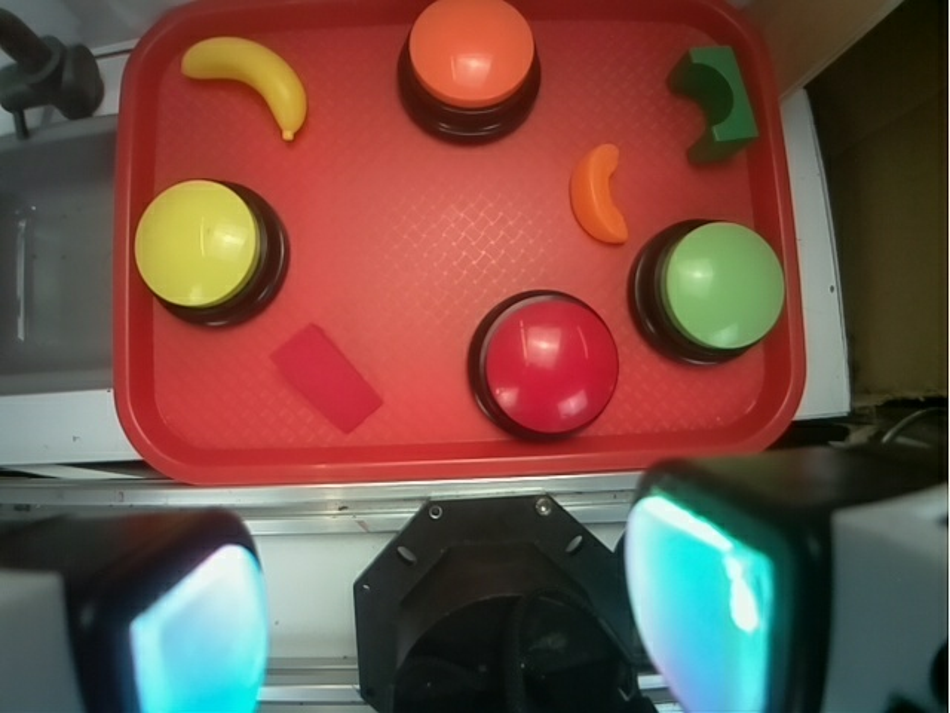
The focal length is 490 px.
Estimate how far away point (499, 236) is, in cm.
29.6
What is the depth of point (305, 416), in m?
0.289
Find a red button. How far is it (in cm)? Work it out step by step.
Location: (545, 363)
Endpoints: (468, 366), (618, 366)
Size in the image = 618 - 468 = 150 px
Actual size ≈ 8.3 cm
Depth = focal length × actual size / size in the image = 490 × 8.3 / 150 = 27.1 cm
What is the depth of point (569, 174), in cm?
30.0
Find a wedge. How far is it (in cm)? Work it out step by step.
Location: (327, 375)
Endpoints: (289, 338), (363, 422)
Size in the image = √((363 - 289)² + (422 - 338)²) = 112 px
Actual size ≈ 6.3 cm
Depth = focal length × actual size / size in the image = 490 × 6.3 / 112 = 27.6 cm
